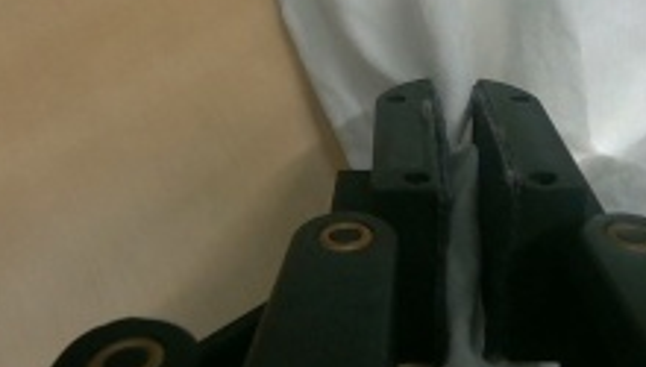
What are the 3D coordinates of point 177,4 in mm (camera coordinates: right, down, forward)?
(-31, -39, 139)

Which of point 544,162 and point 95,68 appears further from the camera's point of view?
point 95,68

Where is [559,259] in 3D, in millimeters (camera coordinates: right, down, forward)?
(29, 9, 77)

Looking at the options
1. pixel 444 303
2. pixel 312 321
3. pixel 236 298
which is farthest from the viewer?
pixel 236 298

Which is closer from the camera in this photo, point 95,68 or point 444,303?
point 444,303

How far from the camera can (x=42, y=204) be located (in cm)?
12.3

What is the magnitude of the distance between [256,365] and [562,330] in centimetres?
4.2

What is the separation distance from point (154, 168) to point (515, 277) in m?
0.074

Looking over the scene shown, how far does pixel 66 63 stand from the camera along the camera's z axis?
0.133 metres

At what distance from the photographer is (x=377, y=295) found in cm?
6.5

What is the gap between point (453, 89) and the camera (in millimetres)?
103

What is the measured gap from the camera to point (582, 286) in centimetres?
7.0

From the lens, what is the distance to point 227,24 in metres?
0.132

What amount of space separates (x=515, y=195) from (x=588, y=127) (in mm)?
52

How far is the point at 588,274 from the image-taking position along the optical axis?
6.8 centimetres

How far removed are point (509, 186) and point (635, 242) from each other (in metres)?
0.016

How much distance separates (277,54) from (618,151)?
0.072 meters

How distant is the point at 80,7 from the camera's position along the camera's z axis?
0.454ft

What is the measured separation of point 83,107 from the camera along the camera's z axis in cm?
13.0

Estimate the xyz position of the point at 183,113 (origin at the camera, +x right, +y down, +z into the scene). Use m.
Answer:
(-0.027, -0.014, 0.129)

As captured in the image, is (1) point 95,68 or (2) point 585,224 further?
(1) point 95,68

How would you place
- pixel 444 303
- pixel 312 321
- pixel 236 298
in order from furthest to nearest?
pixel 236 298
pixel 444 303
pixel 312 321
